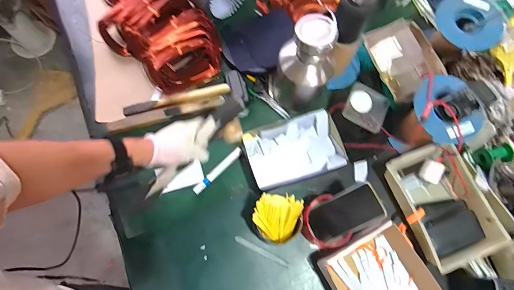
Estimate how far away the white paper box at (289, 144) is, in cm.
72.4
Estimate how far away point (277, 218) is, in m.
0.611
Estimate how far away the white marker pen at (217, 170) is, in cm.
71.7
